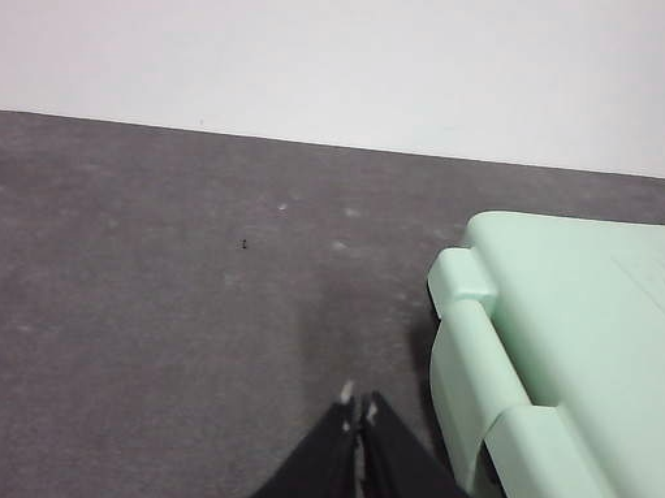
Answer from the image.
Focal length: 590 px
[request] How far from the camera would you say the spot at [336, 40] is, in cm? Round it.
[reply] Close to 67 centimetres.
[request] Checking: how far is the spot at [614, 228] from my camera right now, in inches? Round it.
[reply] It's 14 inches away.
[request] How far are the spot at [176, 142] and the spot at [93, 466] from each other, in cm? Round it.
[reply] roughly 45 centimetres
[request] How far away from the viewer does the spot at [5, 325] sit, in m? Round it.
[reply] The camera is 0.34 metres from the spot at [5, 325].
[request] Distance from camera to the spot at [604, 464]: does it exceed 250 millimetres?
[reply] no
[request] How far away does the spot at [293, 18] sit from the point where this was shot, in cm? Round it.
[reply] It's 65 centimetres away.
